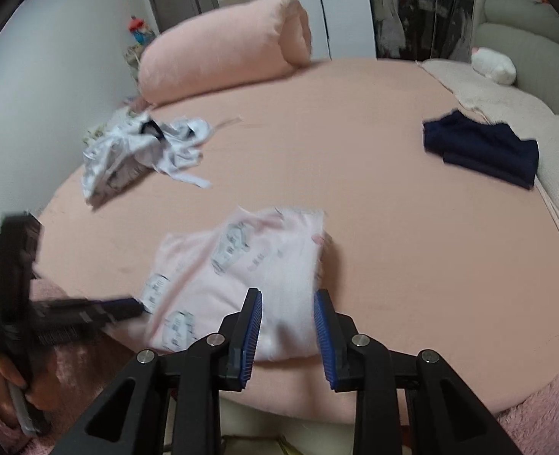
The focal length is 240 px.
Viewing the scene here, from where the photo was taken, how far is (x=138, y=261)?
0.910 ft

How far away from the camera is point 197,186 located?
365 mm

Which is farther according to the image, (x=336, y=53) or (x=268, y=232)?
(x=336, y=53)

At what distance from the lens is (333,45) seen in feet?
4.813

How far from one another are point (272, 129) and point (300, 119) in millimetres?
65

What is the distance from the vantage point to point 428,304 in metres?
0.169

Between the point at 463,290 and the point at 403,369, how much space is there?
16.7 centimetres

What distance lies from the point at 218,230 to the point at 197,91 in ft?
3.048

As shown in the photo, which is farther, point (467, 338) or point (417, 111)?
point (417, 111)

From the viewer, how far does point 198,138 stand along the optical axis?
503mm

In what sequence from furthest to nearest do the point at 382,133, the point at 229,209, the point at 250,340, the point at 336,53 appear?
the point at 336,53 > the point at 382,133 > the point at 229,209 > the point at 250,340

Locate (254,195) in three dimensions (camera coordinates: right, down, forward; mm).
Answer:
(-34, -43, 316)

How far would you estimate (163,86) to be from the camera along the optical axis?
837 millimetres

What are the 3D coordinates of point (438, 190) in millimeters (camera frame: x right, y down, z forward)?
(210, -51, 256)

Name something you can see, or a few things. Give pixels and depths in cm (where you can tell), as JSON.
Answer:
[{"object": "fluffy pink rug", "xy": [545, 415]}, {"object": "folded dark navy garment", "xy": [484, 148]}, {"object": "cream blanket", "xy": [553, 148]}, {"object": "round bed", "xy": [401, 224], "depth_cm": 23.4}, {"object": "rolled pink bolster", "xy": [225, 49], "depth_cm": 68.4}]

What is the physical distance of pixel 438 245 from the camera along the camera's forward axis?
20.5cm

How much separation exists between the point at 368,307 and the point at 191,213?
0.260 metres

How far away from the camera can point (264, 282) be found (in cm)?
17.0
